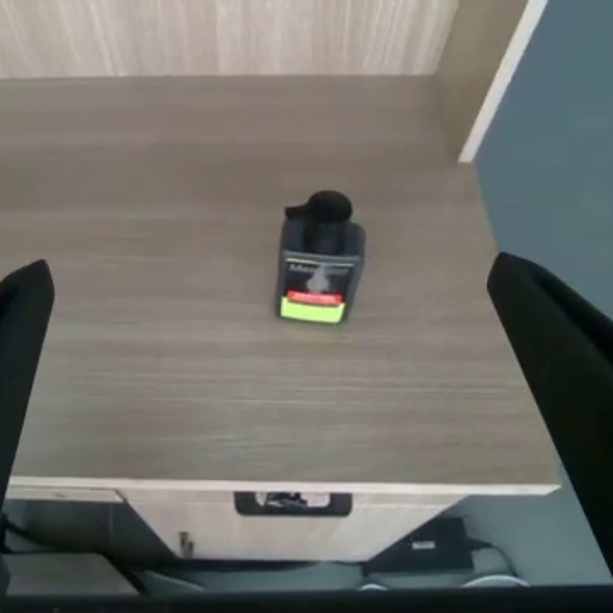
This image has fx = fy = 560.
Query: the small black container at pixel (320, 263) how wide
Result: 59 mm
Query: Work out how far the small black container at pixel (320, 263) is from the camera's viewpoint.
Result: 399 mm
